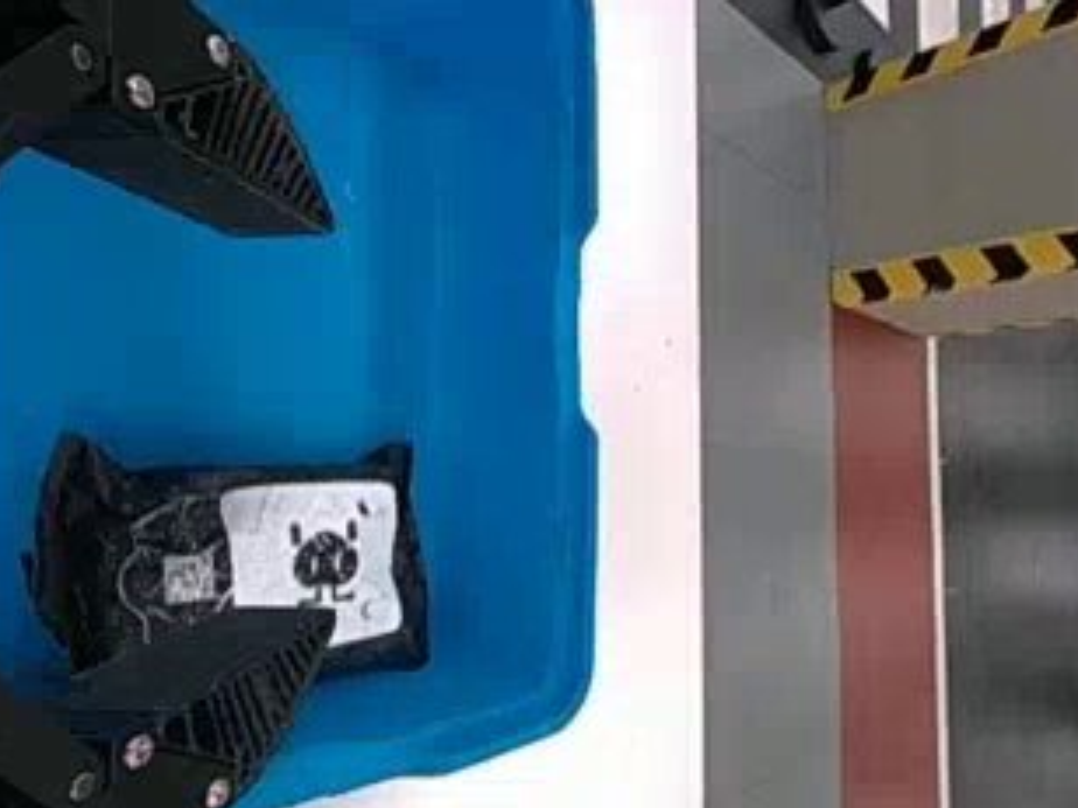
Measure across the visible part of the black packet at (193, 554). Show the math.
Physical span ≈ 12.3 cm
Endpoints: (36, 552), (421, 557)
Apparent span = sqrt((421 - 36)^2 + (557 - 552)^2) = 385 px
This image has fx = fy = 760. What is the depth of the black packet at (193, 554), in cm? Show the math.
Depth = focal length * physical span / apparent span = 760 * 12.3 / 385 = 24.3 cm
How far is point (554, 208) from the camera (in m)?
0.319
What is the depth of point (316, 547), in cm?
25.6
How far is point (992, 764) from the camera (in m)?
3.242
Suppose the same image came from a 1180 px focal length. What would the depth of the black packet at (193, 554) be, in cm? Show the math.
Depth = focal length * physical span / apparent span = 1180 * 12.3 / 385 = 37.7 cm
